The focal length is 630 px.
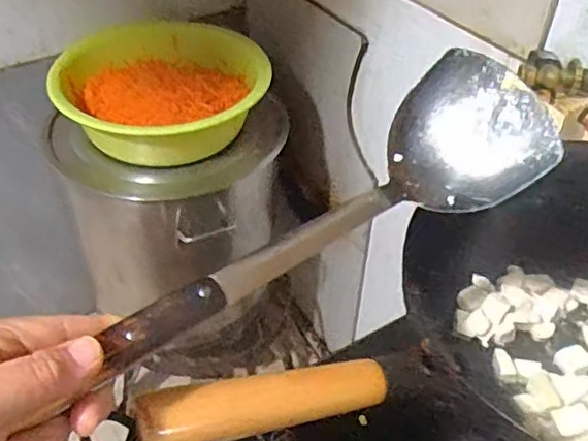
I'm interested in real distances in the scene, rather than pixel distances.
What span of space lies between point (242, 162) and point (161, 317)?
0.828 metres

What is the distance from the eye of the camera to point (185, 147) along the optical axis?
1.085 meters

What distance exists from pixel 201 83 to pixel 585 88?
2.057 ft

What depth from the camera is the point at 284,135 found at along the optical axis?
1.128m

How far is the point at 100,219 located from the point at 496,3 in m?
0.752

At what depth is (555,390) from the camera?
1.655ft

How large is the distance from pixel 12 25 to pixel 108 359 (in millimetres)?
1210

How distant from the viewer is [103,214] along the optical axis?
1142 millimetres

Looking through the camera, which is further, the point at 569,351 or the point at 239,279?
the point at 569,351

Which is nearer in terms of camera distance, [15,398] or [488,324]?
[15,398]

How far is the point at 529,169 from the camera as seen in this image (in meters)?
0.379

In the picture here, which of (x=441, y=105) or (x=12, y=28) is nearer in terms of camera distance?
(x=441, y=105)

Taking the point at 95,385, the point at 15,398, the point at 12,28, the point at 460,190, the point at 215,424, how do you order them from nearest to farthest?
the point at 15,398 < the point at 95,385 < the point at 215,424 < the point at 460,190 < the point at 12,28

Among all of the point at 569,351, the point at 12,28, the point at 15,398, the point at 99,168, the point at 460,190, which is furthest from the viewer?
the point at 12,28

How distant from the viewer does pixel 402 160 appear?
40.5cm

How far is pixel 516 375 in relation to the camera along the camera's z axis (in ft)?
1.687

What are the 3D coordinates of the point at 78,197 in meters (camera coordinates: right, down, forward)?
(-0.401, -0.042, 1.141)

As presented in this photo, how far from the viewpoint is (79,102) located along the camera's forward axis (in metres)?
1.082

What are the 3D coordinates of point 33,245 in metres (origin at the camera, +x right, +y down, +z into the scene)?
(-0.650, 0.062, 1.518)

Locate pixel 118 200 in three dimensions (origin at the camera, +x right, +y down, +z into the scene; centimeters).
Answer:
(-32.1, -3.6, 112.1)

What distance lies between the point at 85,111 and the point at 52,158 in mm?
109

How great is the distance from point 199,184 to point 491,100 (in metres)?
0.771

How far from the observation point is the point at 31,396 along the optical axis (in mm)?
245
